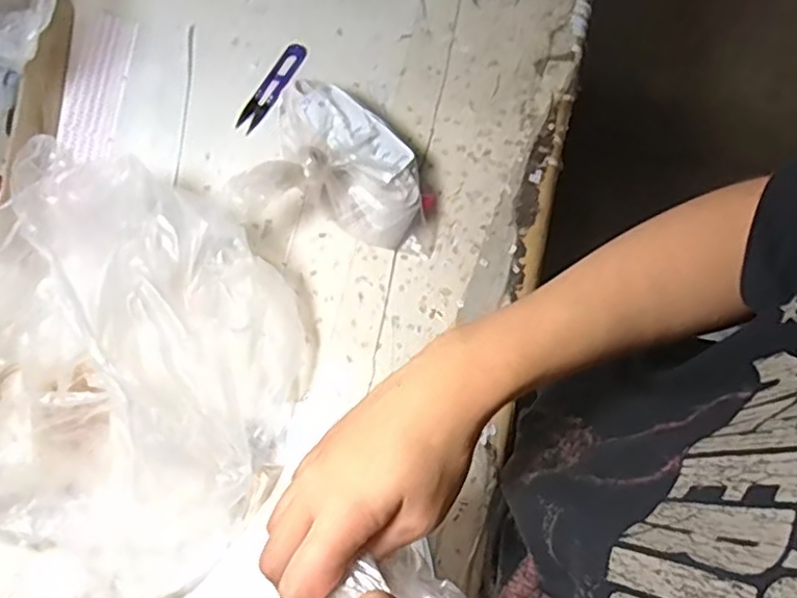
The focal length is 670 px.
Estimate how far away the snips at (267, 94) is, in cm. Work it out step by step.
Opposite edges: (302, 45), (242, 129)
Physical span ~ 10.1 cm
Span in pixels = sqrt((302 - 242)**2 + (129 - 45)**2) = 103 px
Distance = focal length * physical span / span in pixels = 670 * 10.1 / 103 = 65.7 cm
